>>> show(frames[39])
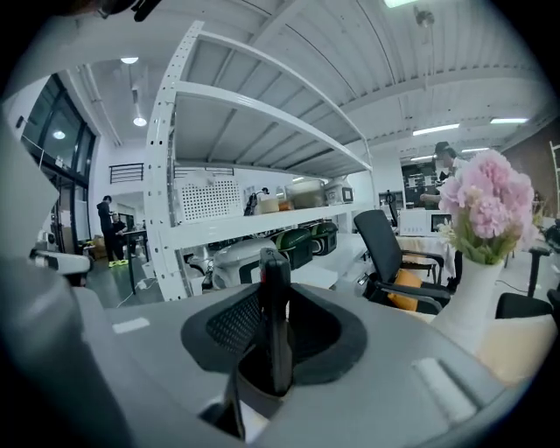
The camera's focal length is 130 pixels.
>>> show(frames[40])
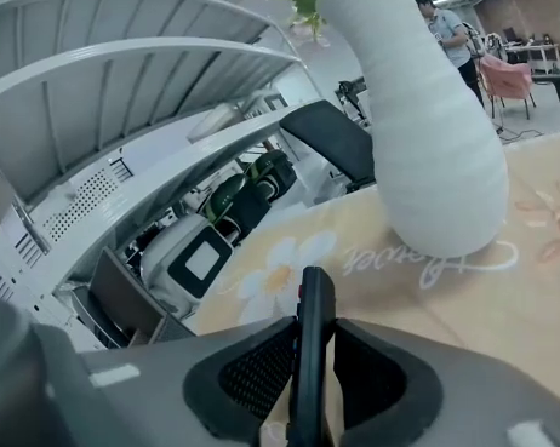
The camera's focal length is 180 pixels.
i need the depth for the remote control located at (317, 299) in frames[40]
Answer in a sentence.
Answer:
Looking through the camera, the remote control located at (317, 299) in frames[40] is about 9.7 cm away.
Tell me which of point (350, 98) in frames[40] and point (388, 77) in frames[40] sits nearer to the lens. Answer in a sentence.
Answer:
Looking at point (350, 98) in frames[40] and point (388, 77) in frames[40], the camera sits closer to point (388, 77) in frames[40].
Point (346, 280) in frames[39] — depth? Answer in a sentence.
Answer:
Relative to the camera, point (346, 280) in frames[39] sits at a depth of 84.7 cm.
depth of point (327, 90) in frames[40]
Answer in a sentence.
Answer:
The z-distance from the camera to point (327, 90) in frames[40] is 380.8 cm.
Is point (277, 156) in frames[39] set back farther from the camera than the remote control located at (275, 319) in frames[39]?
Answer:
yes
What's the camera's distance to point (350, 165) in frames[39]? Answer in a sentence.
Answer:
The distance between the lens and point (350, 165) in frames[39] is 122.3 cm.
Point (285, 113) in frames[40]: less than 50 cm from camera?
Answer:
no
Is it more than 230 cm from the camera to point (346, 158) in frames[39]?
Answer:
no
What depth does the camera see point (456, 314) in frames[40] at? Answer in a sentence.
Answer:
From the lens, point (456, 314) in frames[40] is about 7.9 cm away.
